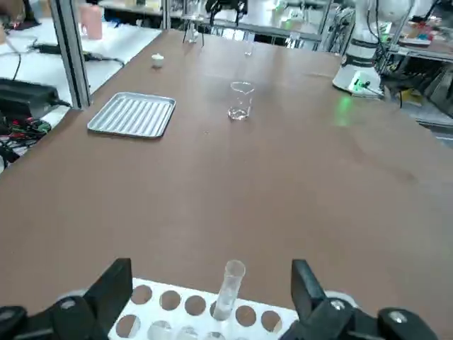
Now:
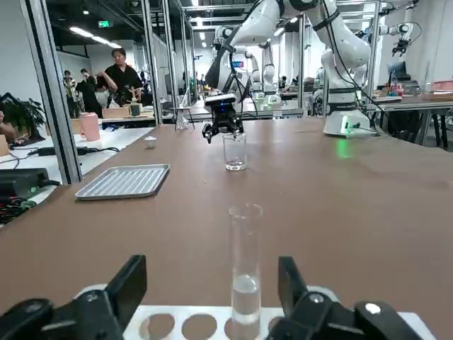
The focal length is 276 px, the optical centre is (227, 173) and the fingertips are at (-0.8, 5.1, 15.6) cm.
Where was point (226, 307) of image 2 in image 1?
[213, 294]
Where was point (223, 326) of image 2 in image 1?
[209, 308]
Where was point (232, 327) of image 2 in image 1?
[215, 309]
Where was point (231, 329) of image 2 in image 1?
[214, 310]
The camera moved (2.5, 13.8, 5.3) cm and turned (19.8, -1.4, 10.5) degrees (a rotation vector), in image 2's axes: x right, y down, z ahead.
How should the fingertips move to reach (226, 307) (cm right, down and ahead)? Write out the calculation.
Match in image 1: (213, 294)
Lens distortion: small
Without the rotation = (213, 294) rotated by (-19.8, 1.4, -10.5) degrees = (255, 434)
Shift in y = 434 - 307 = 127 px
Pixels from centre = 434 - 173 = 261 px
Depth = (focal length × move down - pixels from centre × move ahead) / shift = (276 × 13.8 - 261 × 5.3) / 127 = (3808.8 - 1383.3) / 127 = 2425.5 / 127 = 19.1 cm
Right of the camera = (x - centre x) × depth / focal length = (226 - 227) × 19.1 / 276 = -0.1 cm
Down from the camera = (y - centre y) × depth / focal length = (307 - 173) × 19.1 / 276 = 9.3 cm
From the fingertips = (right, down, depth) - fingertips = (-0.1, 9.3, 19.1) - (-0.8, 5.1, 15.6) = (0.7, 4.2, 3.5) cm
Between the fingers? no
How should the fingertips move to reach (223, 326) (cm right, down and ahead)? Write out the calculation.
Match in image 1: (209, 308)
Lens distortion: small
Without the rotation = (209, 308) rotated by (-19.8, 1.4, -10.5) degrees = (254, 458)
Shift in y = 458 - 326 = 132 px
Pixels from centre = 458 - 173 = 285 px
Depth = (focal length × move down - pixels from centre × move ahead) / shift = (276 × 13.8 - 285 × 5.3) / 132 = (3808.8 - 1510.5) / 132 = 2298.3 / 132 = 17.4 cm
Right of the camera ≈ -0.3 cm
Down from the camera ≈ 9.8 cm
From the fingertips = (right, down, depth) - fingertips = (-0.3, 9.8, 17.4) - (-0.8, 5.1, 15.6) = (0.5, 4.7, 1.8) cm
Between the fingers? no
